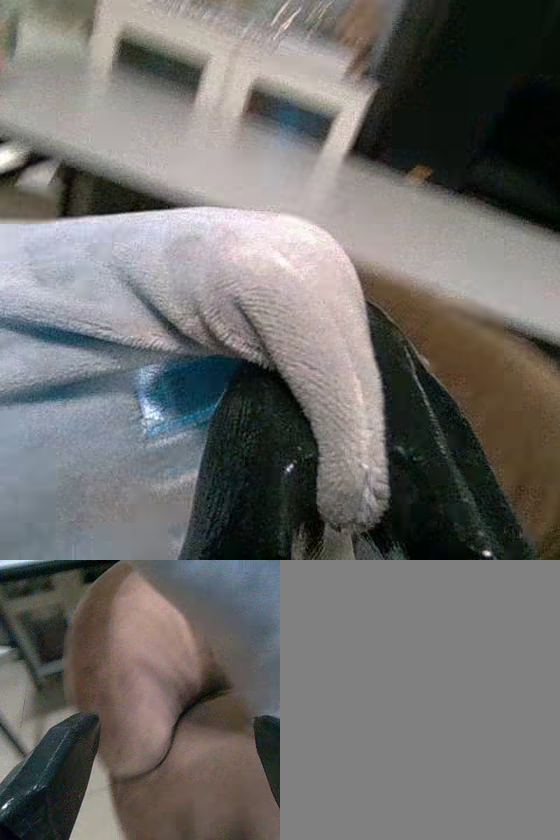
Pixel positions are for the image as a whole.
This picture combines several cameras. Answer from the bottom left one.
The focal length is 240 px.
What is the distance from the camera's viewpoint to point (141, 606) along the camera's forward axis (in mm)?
411

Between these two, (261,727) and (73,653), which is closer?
(261,727)

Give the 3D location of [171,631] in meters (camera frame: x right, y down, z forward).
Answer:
(0.062, -0.133, 0.457)

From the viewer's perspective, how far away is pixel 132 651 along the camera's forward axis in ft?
1.221

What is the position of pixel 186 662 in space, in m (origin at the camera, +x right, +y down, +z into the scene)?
(0.098, -0.077, 0.493)

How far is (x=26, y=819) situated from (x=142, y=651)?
13.66 inches

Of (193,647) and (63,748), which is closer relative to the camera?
(63,748)

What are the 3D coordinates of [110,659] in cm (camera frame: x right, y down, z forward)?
(-4.3, -5.8, 35.1)

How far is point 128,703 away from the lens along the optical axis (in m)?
0.354

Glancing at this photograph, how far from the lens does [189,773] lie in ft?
1.407

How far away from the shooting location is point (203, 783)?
40.4 cm

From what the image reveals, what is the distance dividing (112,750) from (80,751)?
299mm

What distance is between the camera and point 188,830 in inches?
14.32

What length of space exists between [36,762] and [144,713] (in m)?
0.309

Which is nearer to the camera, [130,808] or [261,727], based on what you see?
[261,727]

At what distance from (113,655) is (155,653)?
0.298 ft

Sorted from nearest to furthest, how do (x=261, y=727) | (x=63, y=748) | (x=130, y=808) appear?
(x=63, y=748) → (x=261, y=727) → (x=130, y=808)

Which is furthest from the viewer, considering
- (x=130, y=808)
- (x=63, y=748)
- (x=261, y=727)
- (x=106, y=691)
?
(x=130, y=808)

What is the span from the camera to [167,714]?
42.7 centimetres

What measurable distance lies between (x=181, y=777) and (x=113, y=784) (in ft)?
0.524

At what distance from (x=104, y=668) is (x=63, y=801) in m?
0.289

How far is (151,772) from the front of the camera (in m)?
0.433

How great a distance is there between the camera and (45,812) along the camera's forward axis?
0.063 meters
